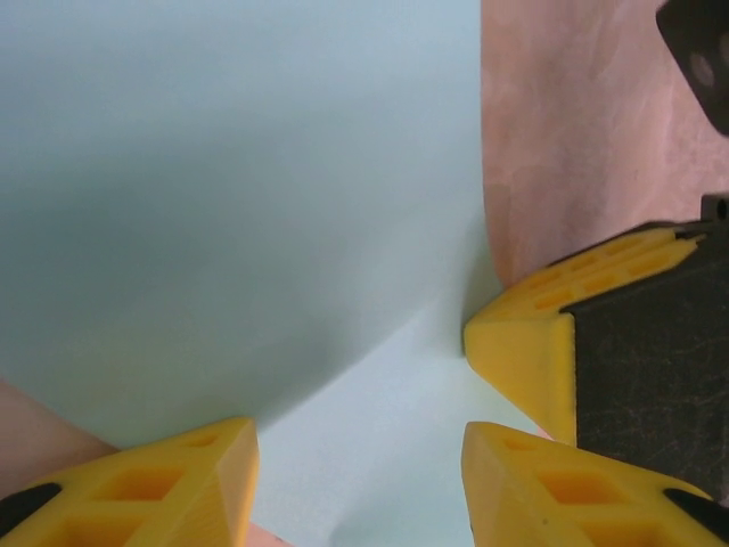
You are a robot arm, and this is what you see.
* **the spot at pixel column 403, row 253 depth value:** 12 cm
* **the spot at pixel column 124, row 129 depth value:** 7 cm
* **the spot at pixel column 317, row 190 depth value:** 10 cm
* **the spot at pixel column 545, row 271 depth value:** 15 cm
* **the spot at pixel column 504, row 21 depth value:** 12 cm
* **the spot at pixel column 171, row 187 depth value:** 8 cm
* **the spot at pixel column 124, row 129 to the spot at pixel column 504, row 21 dist:** 11 cm
